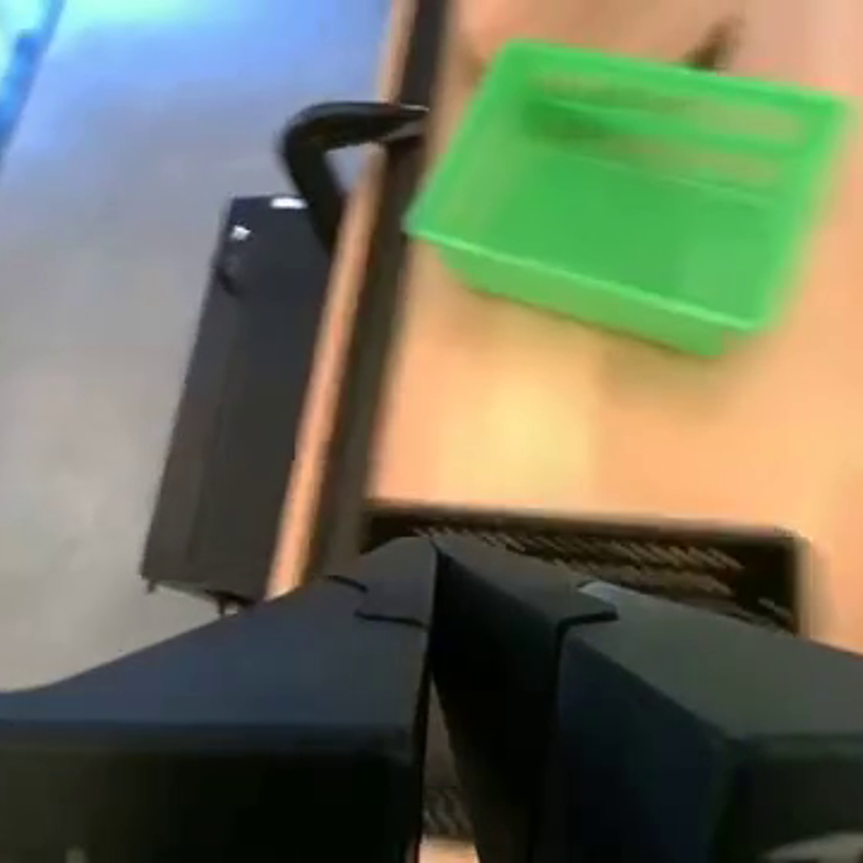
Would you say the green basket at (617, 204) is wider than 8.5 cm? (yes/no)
Yes
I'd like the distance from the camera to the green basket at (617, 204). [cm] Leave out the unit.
41.5
